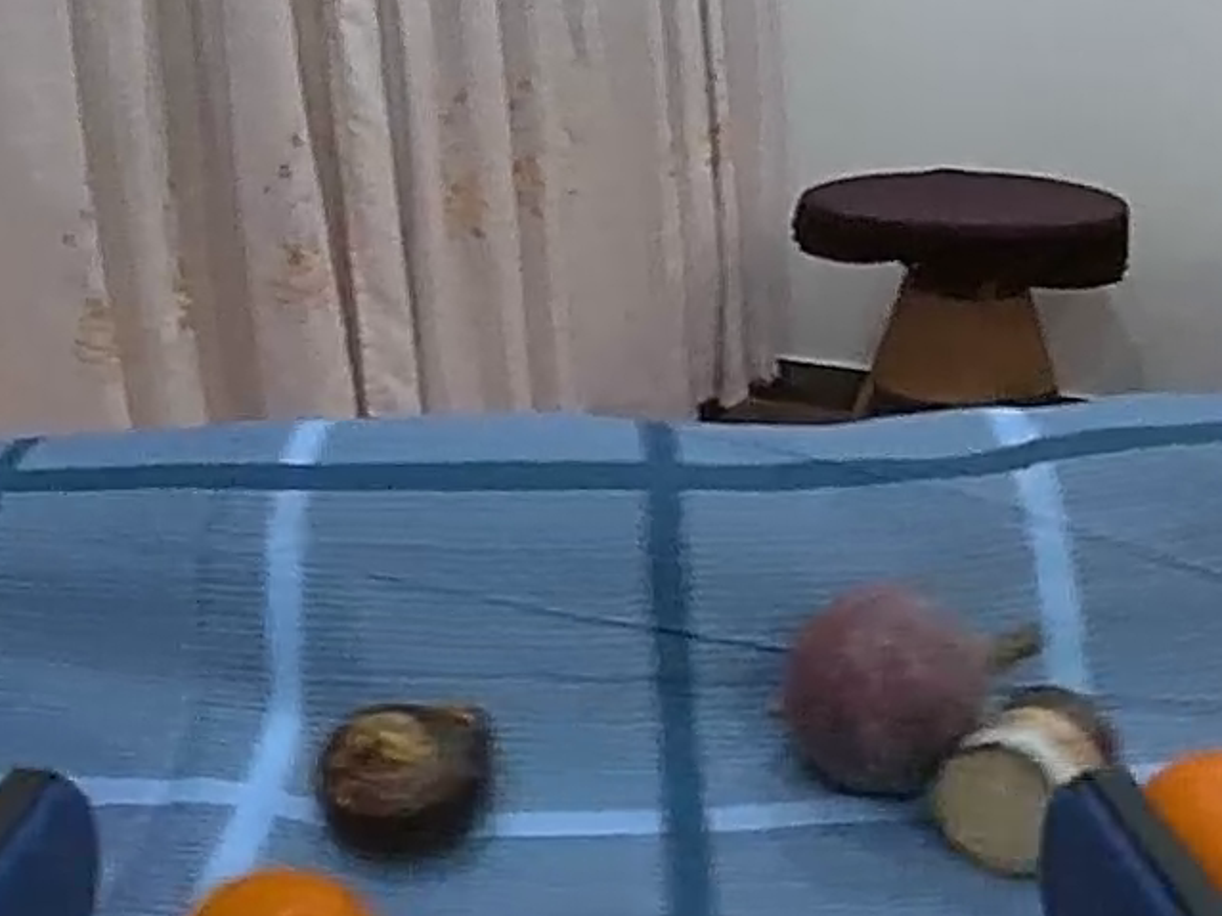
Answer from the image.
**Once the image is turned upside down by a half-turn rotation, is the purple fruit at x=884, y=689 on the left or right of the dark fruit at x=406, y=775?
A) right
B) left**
B) left

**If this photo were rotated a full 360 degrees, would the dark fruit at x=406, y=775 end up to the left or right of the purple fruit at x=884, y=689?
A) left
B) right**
A) left

